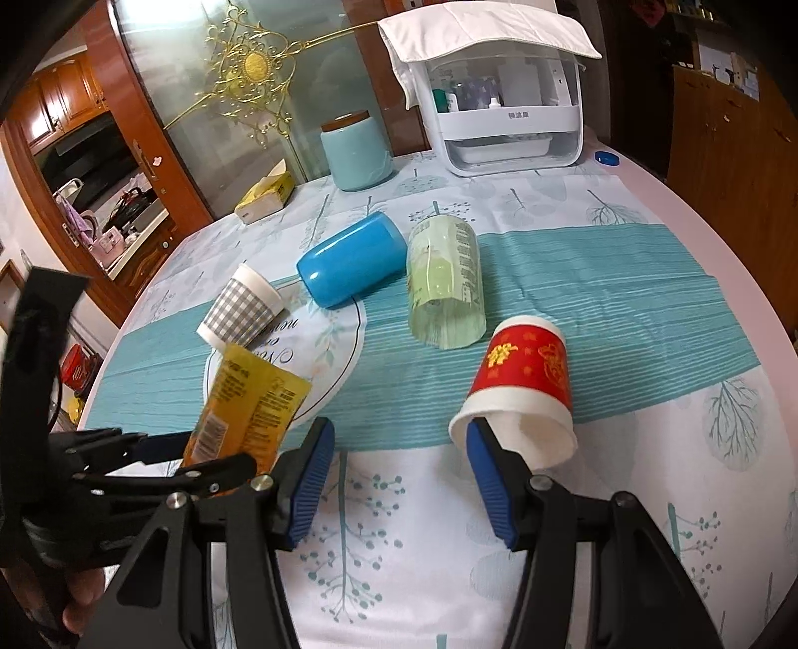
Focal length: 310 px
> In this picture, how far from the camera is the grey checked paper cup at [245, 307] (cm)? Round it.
27
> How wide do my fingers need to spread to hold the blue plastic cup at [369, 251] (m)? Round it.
0.06
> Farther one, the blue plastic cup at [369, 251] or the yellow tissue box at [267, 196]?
yellow tissue box
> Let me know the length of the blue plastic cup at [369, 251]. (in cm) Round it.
10
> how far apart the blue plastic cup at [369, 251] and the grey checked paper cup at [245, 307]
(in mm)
135
